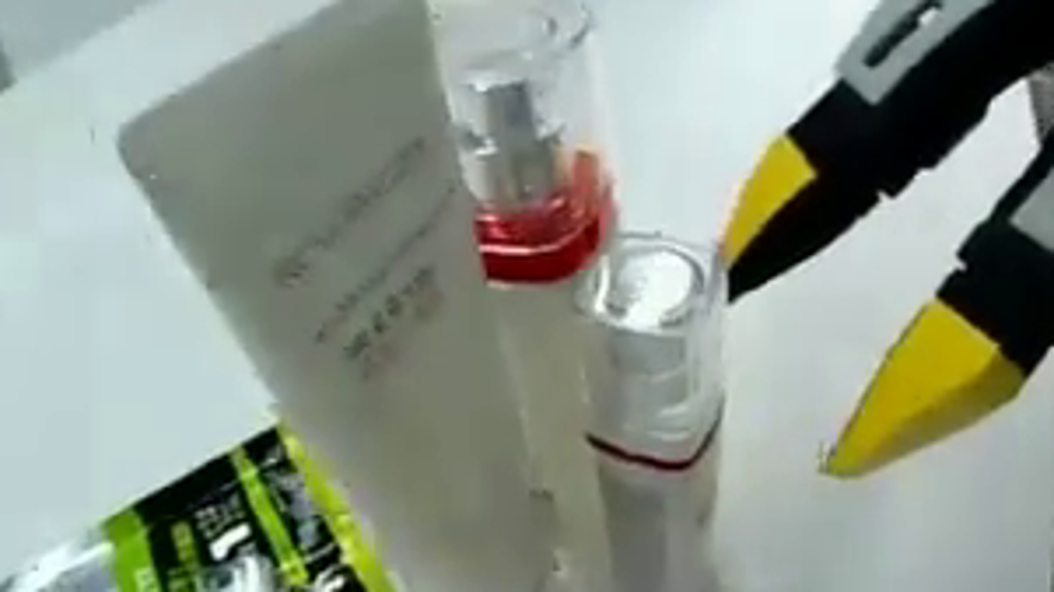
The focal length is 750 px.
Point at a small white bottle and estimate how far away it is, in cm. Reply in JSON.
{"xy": [653, 299], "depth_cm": 14.6}
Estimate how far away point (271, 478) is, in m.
0.269
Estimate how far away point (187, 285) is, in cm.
37.3
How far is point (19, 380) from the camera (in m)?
0.329
